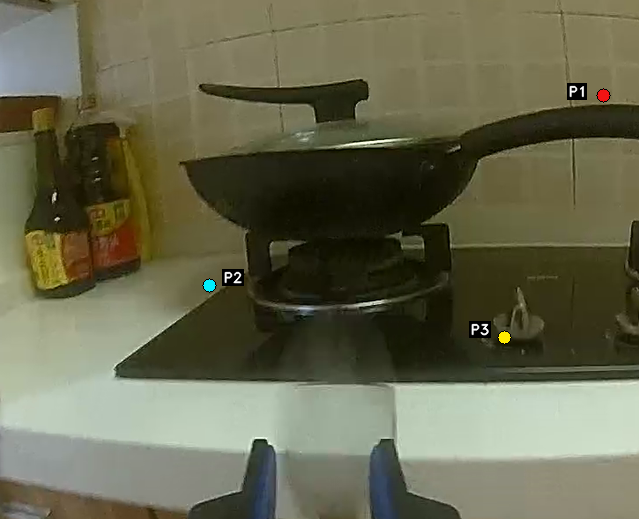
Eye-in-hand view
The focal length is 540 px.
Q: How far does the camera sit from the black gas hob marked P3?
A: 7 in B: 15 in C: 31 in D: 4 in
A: B
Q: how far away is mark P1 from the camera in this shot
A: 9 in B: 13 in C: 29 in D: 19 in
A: C
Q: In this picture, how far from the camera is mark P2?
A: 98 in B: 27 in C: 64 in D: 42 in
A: B
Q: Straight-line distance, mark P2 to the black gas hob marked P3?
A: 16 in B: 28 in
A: A
